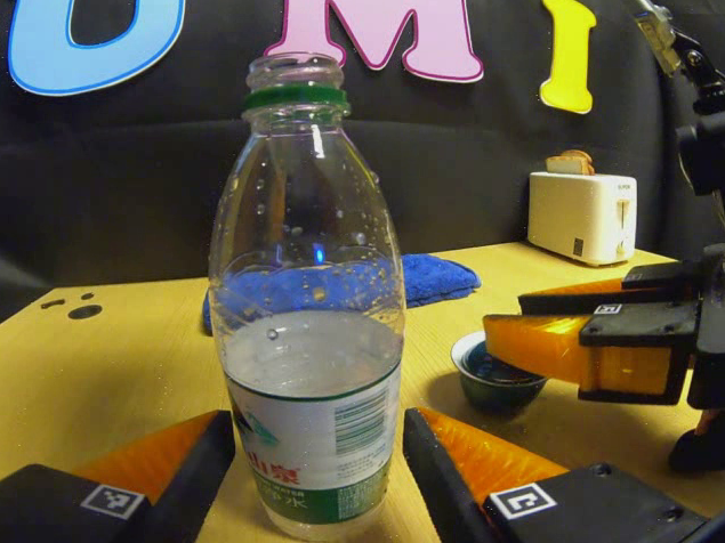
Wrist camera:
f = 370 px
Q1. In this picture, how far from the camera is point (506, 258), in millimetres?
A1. Somewhere near 594 mm.

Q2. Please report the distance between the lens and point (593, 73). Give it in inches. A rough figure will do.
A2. I'd estimate 21 in.

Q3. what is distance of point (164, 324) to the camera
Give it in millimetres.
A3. Somewhere near 379 mm.

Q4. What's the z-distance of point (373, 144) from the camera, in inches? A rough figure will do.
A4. Maybe 20 in.

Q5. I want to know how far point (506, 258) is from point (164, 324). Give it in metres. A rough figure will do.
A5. They're about 0.53 m apart.

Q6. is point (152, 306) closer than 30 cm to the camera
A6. No

